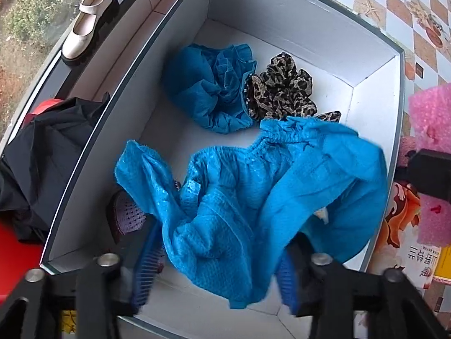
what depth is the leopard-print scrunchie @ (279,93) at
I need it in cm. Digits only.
23.9
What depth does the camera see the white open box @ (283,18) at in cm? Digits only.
23.2
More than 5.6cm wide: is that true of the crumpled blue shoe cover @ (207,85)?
yes
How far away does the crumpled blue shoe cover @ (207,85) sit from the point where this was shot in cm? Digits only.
20.8
